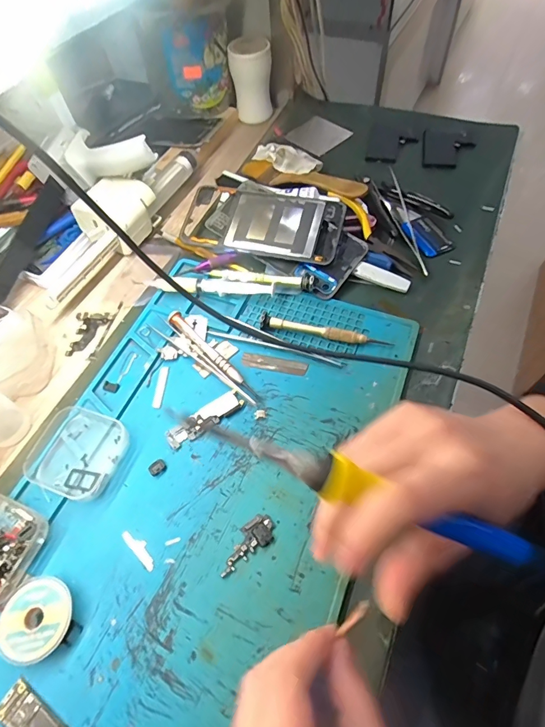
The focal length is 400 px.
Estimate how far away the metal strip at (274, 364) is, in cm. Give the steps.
Opposite edges: (241, 358), (307, 370)
Real size across the view ~ 5.8 cm
Size in pixels = sqrt((307 - 241)**2 + (370 - 358)**2) = 67 px
Depth = focal length * real size / size in pixels = 400 * 5.8 / 67 = 34.6 cm
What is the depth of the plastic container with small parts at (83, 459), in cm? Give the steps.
Opposite edges: (101, 413), (54, 493)
Real size across the view ~ 7.2 cm
Size in pixels = sqrt((101 - 54)**2 + (493 - 413)**2) = 93 px
Depth = focal length * real size / size in pixels = 400 * 7.2 / 93 = 31.0 cm
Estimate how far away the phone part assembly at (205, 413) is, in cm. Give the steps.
Opposite edges: (168, 444), (237, 397)
Real size across the view ~ 6.7 cm
Size in pixels = sqrt((237 - 168)**2 + (444 - 397)**2) = 83 px
Depth = focal length * real size / size in pixels = 400 * 6.7 / 83 = 32.3 cm
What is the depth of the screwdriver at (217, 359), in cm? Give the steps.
Opposite edges: (169, 315), (257, 404)
Real size across the view ~ 10.9 cm
Size in pixels = sqrt((257 - 169)**2 + (404 - 315)**2) = 125 px
Depth = focal length * real size / size in pixels = 400 * 10.9 / 125 = 34.9 cm
